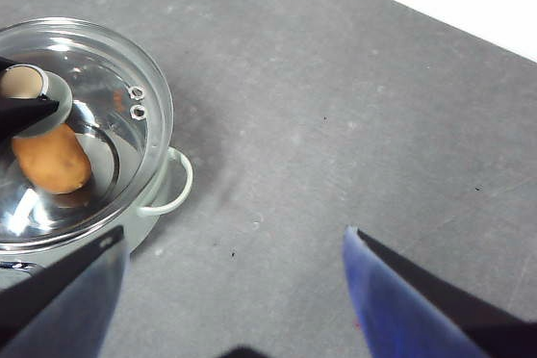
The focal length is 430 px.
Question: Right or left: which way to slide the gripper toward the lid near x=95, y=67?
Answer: My answer: left.

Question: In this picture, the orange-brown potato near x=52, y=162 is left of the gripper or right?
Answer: The answer is left.

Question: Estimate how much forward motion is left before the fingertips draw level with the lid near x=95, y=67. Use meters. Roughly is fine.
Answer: About 0.34 m.

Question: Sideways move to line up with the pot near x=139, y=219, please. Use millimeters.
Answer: Best guess: 93 mm to the left.

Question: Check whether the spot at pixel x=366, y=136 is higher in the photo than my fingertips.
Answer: Yes.

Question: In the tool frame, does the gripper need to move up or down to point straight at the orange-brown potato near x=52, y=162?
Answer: The gripper should go down.

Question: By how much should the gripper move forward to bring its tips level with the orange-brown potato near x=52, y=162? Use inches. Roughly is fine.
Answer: The orange-brown potato near x=52, y=162: 11 in.

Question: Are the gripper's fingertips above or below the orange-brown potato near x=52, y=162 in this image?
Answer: In the image, the gripper's fingertips are below the orange-brown potato near x=52, y=162.

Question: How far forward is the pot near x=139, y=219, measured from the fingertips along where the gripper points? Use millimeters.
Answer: Looks like 250 mm.

